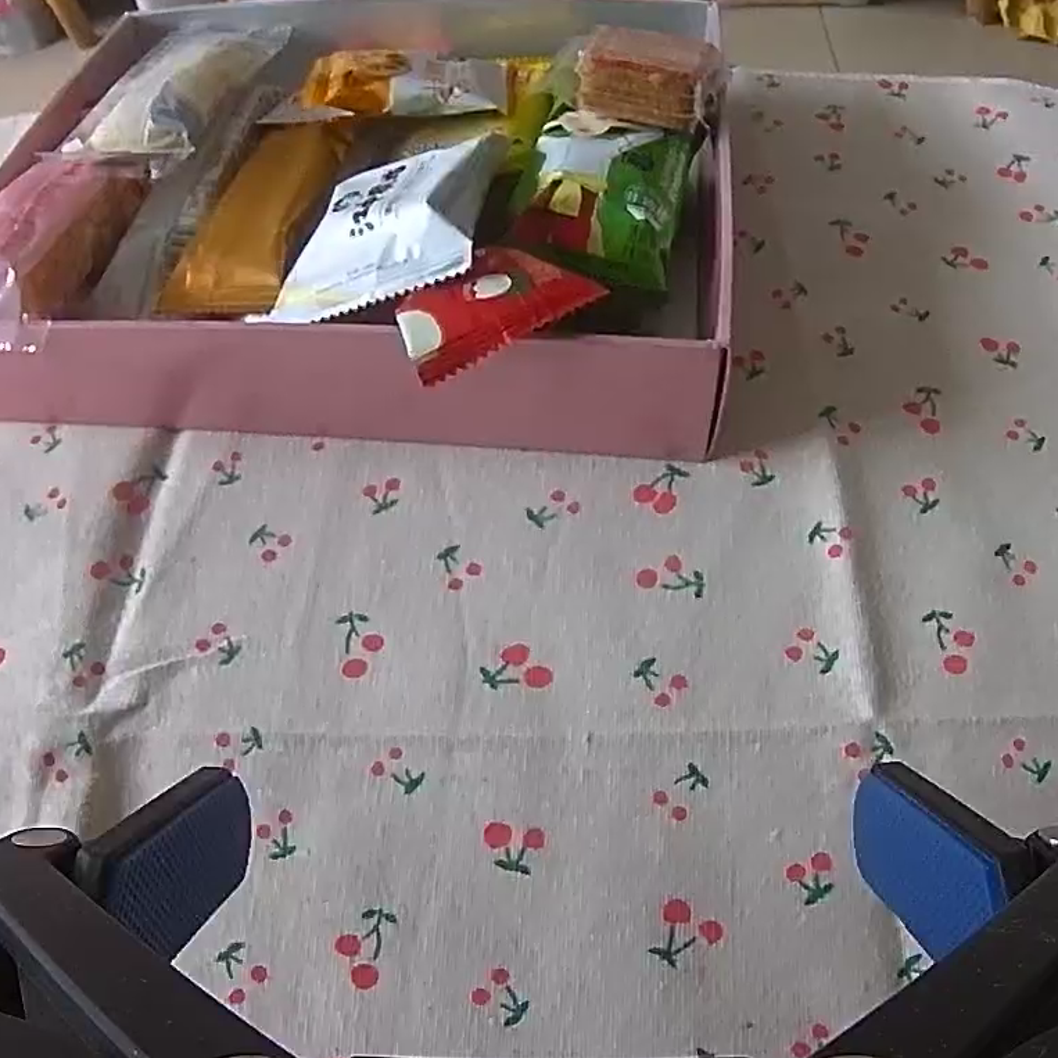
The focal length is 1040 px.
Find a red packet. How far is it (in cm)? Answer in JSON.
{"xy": [508, 296], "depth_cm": 25.3}
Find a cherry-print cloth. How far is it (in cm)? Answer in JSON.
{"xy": [1054, 520], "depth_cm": 26.9}
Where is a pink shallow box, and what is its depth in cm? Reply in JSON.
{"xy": [601, 395], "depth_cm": 26.9}
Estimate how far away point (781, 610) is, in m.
0.26
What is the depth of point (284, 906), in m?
0.22
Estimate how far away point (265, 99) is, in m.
0.35
